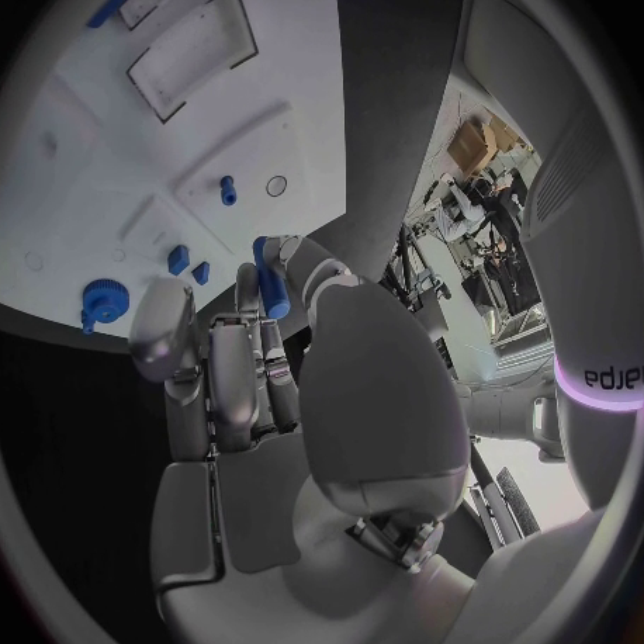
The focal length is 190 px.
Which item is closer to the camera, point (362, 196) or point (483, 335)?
point (362, 196)

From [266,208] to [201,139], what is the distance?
0.302ft

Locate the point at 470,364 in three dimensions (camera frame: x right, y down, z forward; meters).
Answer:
(2.536, 0.586, 2.638)

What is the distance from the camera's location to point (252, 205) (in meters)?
0.17

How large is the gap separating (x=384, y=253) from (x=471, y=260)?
288.6 centimetres

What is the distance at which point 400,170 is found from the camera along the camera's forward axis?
244mm

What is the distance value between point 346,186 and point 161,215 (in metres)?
0.22

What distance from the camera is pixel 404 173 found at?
253 mm

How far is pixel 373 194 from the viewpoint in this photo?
269 millimetres

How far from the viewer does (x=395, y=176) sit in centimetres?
25.2

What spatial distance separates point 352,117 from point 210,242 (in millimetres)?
184

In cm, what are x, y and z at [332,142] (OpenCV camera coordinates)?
(1.2, -14.6, 15.9)

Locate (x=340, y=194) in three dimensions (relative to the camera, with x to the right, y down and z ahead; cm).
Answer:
(2.7, -13.7, 23.2)

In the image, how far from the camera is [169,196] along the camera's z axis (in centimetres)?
11.4

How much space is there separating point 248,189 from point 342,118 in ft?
0.35

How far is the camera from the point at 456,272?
2.67 m

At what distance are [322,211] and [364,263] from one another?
26.8 centimetres

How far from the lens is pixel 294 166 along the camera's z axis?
160 millimetres

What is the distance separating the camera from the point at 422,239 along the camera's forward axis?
112.67 inches

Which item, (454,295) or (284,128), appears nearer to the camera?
(284,128)

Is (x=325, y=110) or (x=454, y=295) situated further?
(x=454, y=295)

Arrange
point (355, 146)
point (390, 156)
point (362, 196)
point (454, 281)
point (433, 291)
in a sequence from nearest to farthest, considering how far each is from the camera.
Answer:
1. point (355, 146)
2. point (390, 156)
3. point (362, 196)
4. point (433, 291)
5. point (454, 281)

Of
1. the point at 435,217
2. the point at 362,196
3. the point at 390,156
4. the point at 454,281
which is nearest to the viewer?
the point at 390,156
